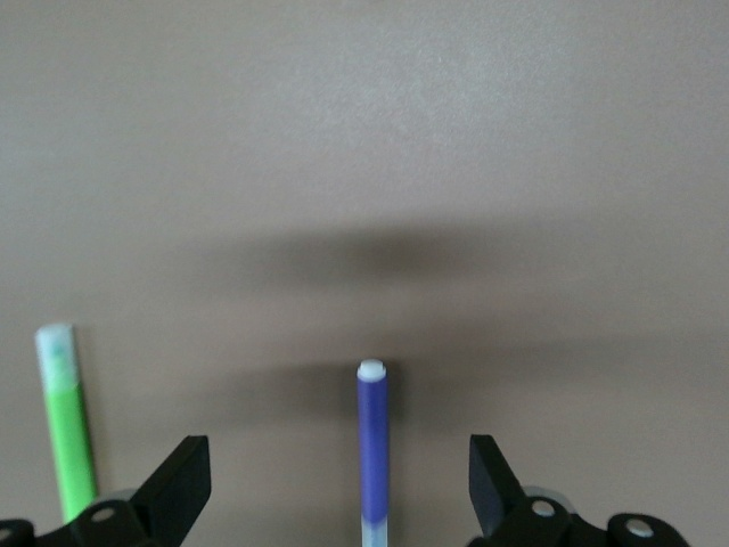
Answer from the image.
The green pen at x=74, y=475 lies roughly 8 in from the fingertips.
